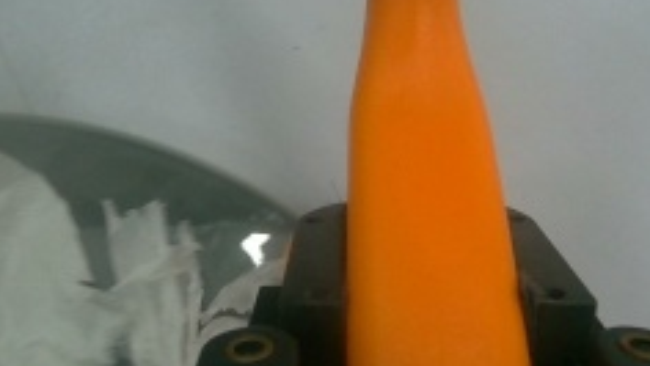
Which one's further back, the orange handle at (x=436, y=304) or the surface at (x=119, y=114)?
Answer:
The surface at (x=119, y=114).
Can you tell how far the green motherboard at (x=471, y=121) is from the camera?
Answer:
I don't see any green motherboard in this image.
